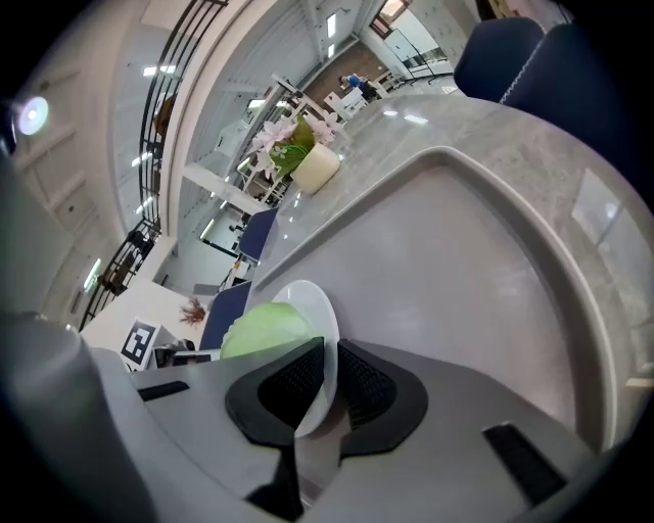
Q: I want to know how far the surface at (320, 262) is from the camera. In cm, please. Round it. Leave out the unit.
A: 18
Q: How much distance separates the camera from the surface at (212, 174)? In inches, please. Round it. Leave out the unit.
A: 86
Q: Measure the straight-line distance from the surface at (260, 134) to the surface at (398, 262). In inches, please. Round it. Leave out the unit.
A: 14
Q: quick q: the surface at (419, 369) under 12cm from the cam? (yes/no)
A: Yes.
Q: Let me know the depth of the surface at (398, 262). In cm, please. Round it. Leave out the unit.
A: 10
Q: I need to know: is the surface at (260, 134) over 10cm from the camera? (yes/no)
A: Yes.
